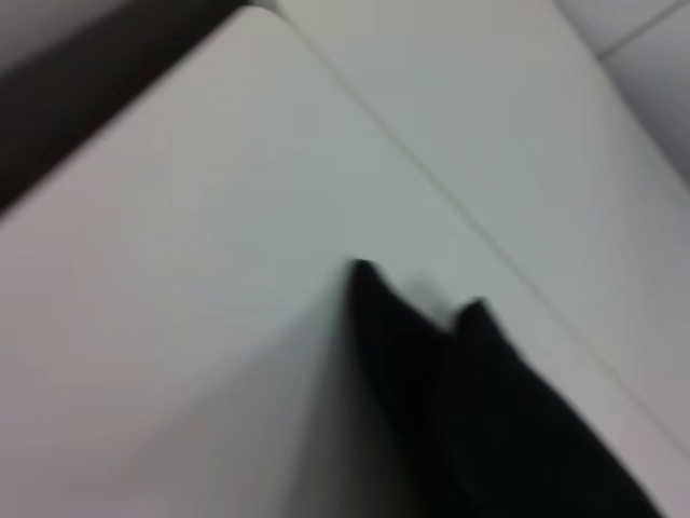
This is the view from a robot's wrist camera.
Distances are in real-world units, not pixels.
direct distance point x=633, y=313–point x=354, y=381:
372 mm
depth at point x=354, y=381:
290 mm
Euclidean point x=609, y=385–point x=340, y=371:
271 mm
measured depth of point x=609, y=385:
471 mm
point x=340, y=371 distance from viewpoint:
285 mm
